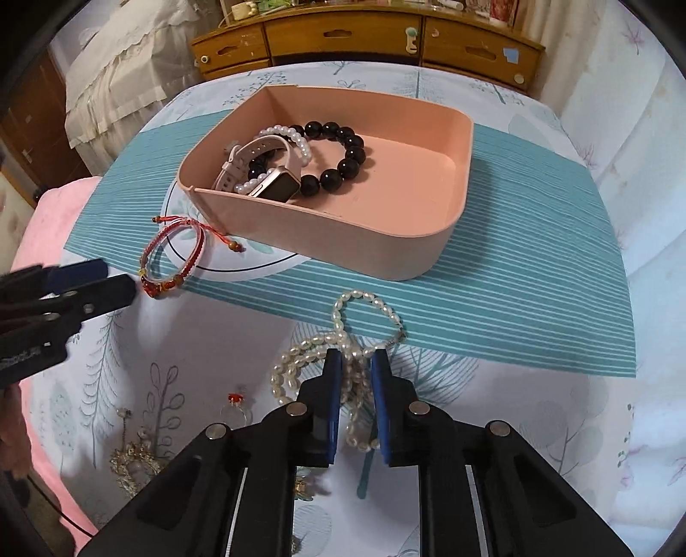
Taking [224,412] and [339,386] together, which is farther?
[224,412]

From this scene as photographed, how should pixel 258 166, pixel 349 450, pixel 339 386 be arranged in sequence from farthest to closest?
pixel 258 166 > pixel 349 450 > pixel 339 386

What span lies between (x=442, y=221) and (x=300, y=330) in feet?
0.36

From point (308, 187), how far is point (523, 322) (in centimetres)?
15.8

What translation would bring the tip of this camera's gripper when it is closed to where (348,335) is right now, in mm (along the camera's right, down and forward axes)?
(-4, -15, 8)

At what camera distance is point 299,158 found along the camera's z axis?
6.20 inches

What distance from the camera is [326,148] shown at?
192 mm

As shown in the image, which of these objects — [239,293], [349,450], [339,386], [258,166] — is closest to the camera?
[339,386]

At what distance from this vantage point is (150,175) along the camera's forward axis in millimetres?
212

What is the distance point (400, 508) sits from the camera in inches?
3.97

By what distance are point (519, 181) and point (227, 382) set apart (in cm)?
25.8

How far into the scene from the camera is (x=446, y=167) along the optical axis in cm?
17.8

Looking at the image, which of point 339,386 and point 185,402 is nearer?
point 339,386

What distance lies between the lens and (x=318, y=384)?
0.09m

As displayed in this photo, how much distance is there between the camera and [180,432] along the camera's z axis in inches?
4.65

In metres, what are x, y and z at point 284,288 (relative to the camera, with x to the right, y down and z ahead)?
(-0.040, -0.003, 0.149)

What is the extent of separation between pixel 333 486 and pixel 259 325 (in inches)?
3.79

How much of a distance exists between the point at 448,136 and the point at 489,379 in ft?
0.56

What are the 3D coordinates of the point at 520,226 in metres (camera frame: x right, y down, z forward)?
(0.120, -0.048, 0.159)

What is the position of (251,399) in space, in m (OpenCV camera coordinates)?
(-0.054, 0.057, 0.126)

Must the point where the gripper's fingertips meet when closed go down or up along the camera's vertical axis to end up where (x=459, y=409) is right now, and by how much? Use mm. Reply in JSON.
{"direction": "down", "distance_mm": 23}

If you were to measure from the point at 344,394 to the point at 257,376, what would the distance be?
1.89 inches

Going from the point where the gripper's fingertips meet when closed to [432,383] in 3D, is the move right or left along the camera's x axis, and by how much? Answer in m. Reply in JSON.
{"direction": "right", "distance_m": 0.039}

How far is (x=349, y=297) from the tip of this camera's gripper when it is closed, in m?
0.04

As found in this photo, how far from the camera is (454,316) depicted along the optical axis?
138 millimetres

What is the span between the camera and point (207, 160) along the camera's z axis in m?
0.15

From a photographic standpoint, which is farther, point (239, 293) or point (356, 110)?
point (356, 110)
